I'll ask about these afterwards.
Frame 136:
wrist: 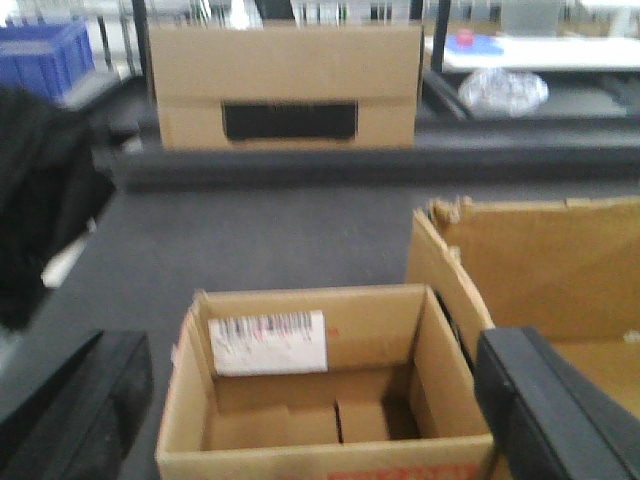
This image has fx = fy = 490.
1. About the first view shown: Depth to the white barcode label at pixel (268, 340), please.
42.0 centimetres.
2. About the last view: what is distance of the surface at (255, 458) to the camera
29.5 centimetres.
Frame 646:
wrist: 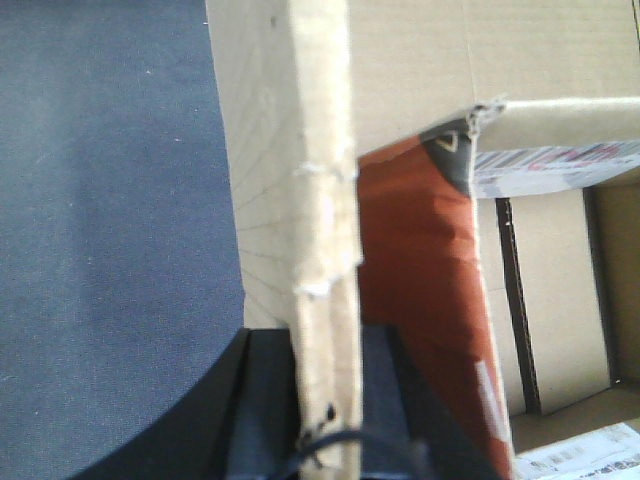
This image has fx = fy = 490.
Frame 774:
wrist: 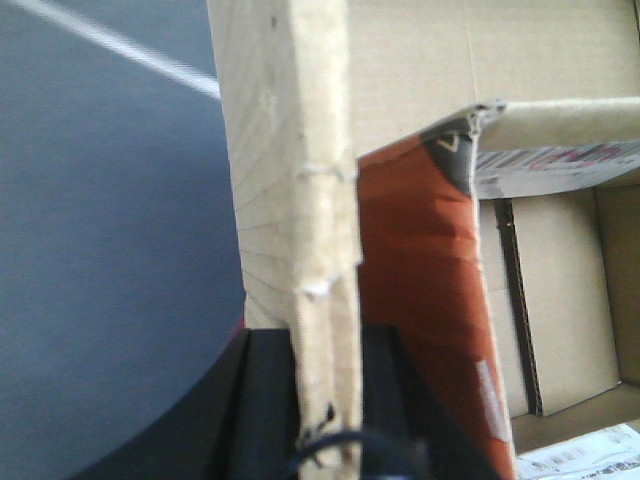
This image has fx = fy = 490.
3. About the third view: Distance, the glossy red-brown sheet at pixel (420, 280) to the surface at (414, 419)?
5.0 centimetres.
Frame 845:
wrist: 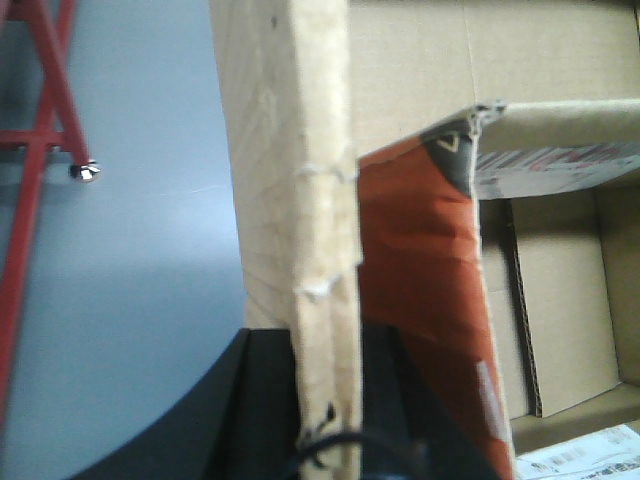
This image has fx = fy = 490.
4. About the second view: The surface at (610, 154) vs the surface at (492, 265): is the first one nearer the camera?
Yes.
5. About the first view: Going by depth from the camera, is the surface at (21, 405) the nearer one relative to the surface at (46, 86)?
Yes.
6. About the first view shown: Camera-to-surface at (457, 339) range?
37.8 centimetres.
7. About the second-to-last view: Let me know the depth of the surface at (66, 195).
55.3 centimetres.
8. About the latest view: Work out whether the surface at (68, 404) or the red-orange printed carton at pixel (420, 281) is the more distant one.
The surface at (68, 404).
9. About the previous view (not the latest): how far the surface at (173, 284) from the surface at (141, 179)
14.0 centimetres.
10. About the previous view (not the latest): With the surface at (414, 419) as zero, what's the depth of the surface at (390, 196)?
5.8 centimetres.
